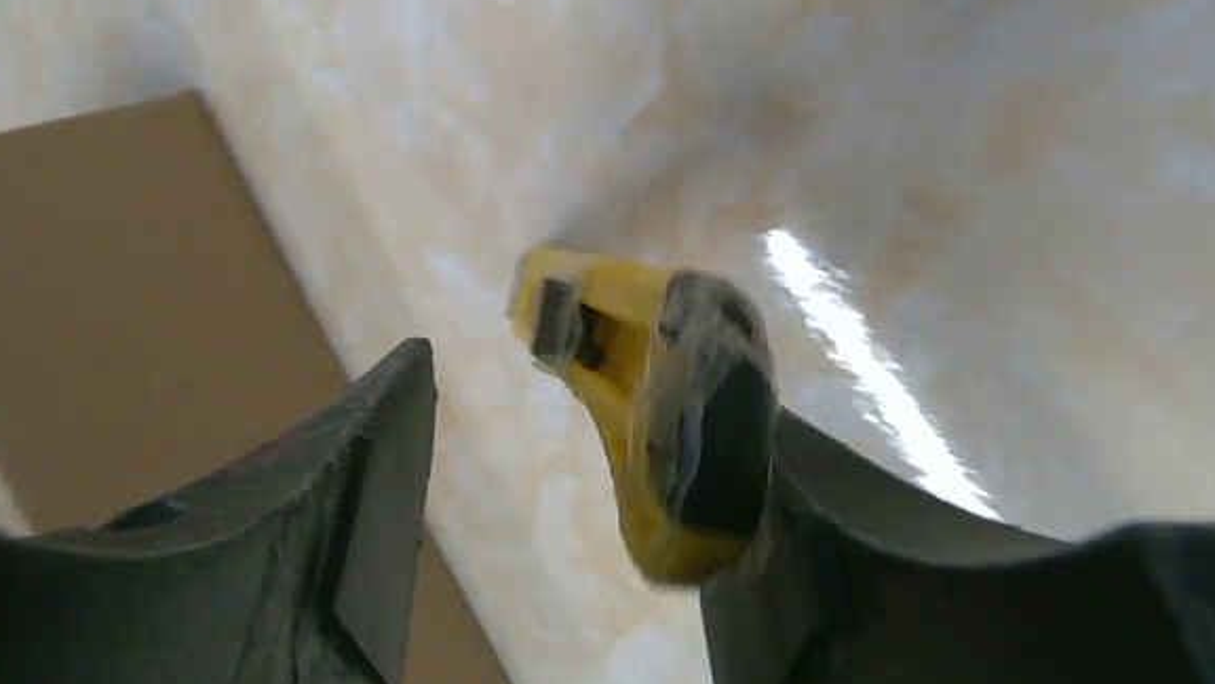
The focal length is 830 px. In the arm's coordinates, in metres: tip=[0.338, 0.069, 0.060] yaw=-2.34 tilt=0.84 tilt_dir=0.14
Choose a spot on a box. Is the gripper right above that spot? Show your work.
Box: at (114, 336)
Where the gripper would land: (702, 275)
Error right in the image ≈ -0.165 m
Error up in the image ≈ -0.050 m
Image right, in the arm's axes = (cos(yaw), sin(yaw)) = (cos(-2.34), sin(-2.34)) = (-0.696, -0.718)
Image up, in the arm's axes = (-sin(yaw), cos(yaw)) = (0.718, -0.696)
Move = error right · image right + error up · image up = -0.165 · (-0.696, -0.718) + (-0.050) · (0.718, -0.696) = (0.079, 0.153) m
New position = tip + move = (0.338, 0.069) + (0.079, 0.153) = (0.417, 0.222) m
Distance to move = √(0.079² + 0.153²) = 0.172 m
Lined up (within 0.02 m)? 0.172 ≥ 0.02, so no
